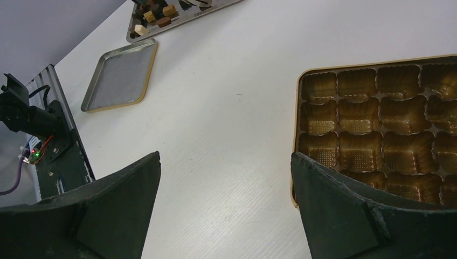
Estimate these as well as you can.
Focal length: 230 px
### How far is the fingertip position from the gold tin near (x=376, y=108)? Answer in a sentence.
From the end effector fingertips to the gold tin near (x=376, y=108) it is 20.8 centimetres.

